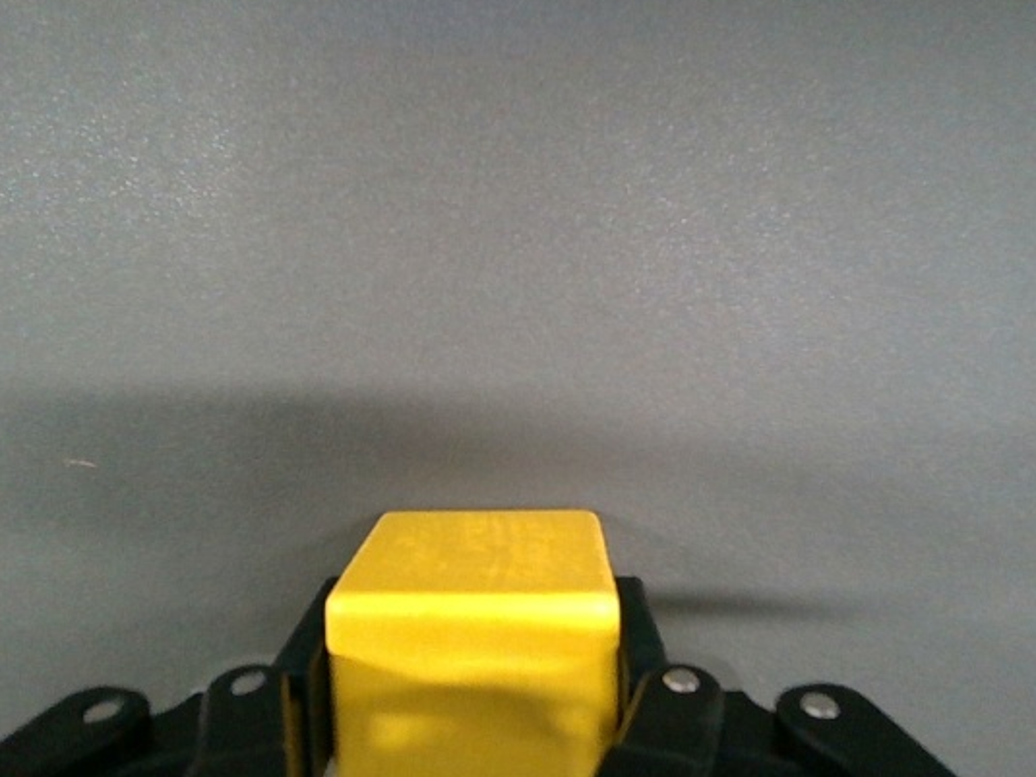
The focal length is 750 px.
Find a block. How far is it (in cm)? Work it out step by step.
Position in the image: (469, 619)
Edge pixels: (332, 666), (616, 666)
Span in pixels = 616 - 332 = 284 px
Physical span ~ 4.8 cm
Distance = focal length * physical span / span in pixels = 750 * 4.8 / 284 = 12.7 cm
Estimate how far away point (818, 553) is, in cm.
17.3
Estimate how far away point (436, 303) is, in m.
0.168
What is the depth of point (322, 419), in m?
0.169
